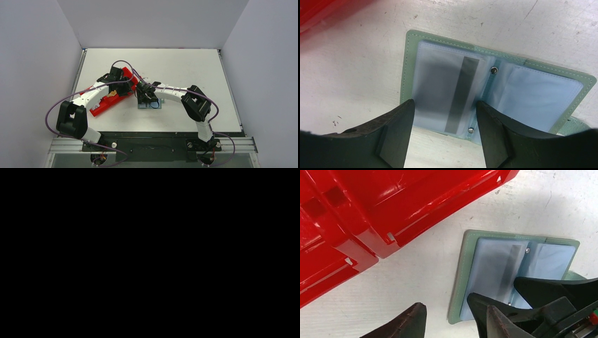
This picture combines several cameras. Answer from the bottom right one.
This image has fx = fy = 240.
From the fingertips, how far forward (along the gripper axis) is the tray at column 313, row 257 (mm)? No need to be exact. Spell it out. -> Twenty-nine millimetres.
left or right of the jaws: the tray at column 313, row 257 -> Left.
